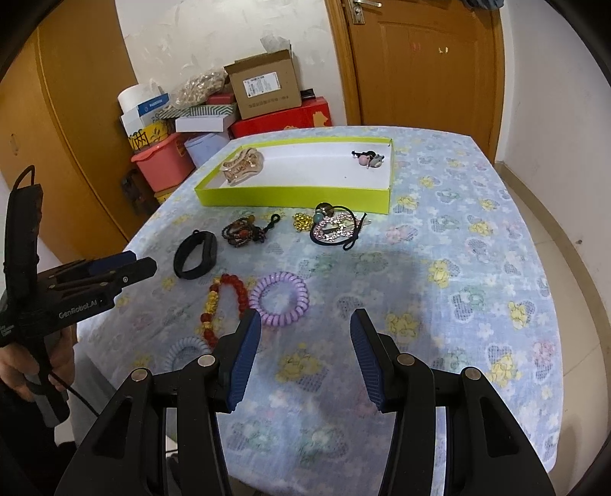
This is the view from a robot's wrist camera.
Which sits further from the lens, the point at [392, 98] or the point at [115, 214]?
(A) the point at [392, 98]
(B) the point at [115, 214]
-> (A)
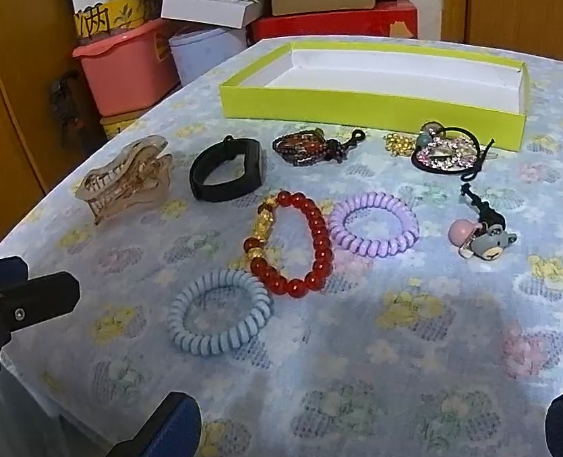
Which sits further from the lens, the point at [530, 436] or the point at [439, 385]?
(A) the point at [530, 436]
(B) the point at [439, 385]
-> (B)
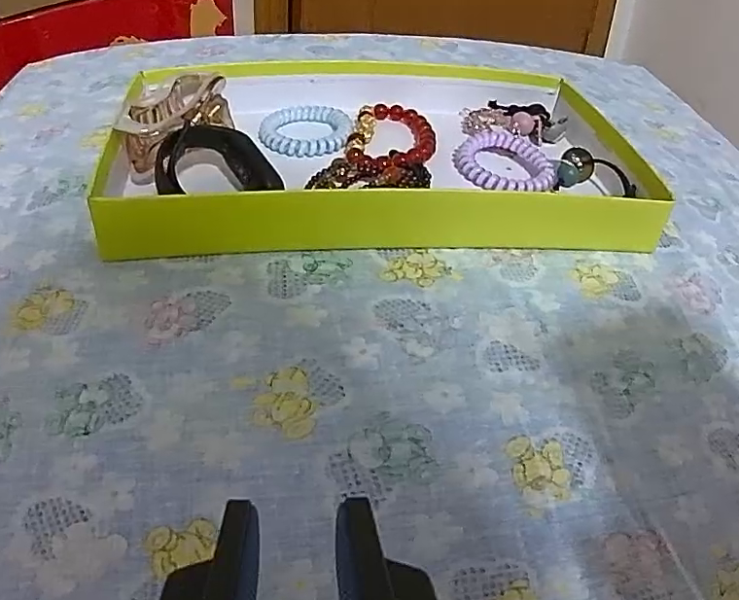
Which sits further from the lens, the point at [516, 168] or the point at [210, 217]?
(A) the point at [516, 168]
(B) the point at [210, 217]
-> (A)
